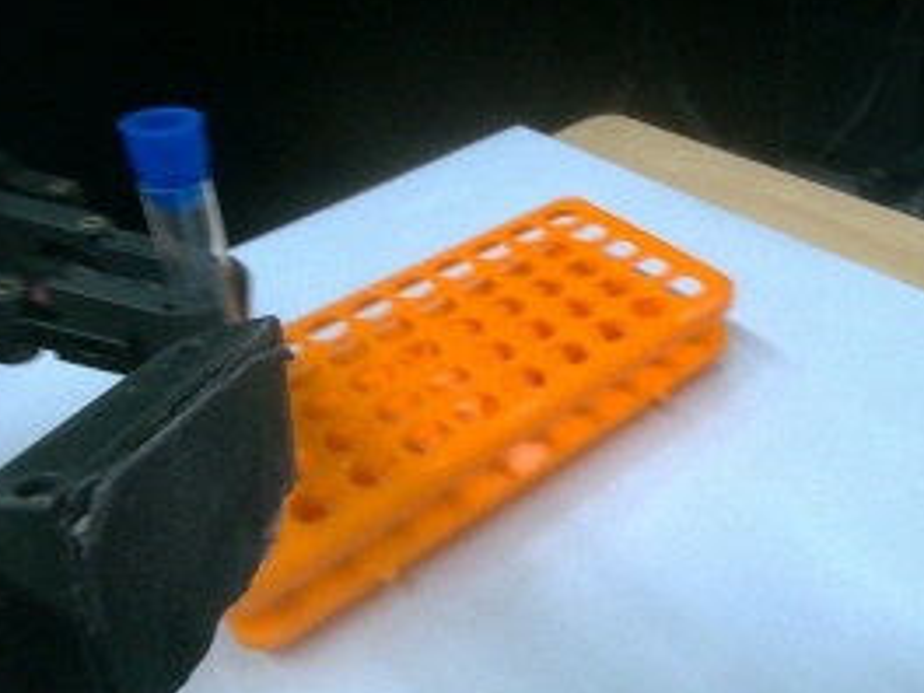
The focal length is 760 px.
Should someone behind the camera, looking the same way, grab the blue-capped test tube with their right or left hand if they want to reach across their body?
Right.
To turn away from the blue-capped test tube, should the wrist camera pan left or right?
Right.
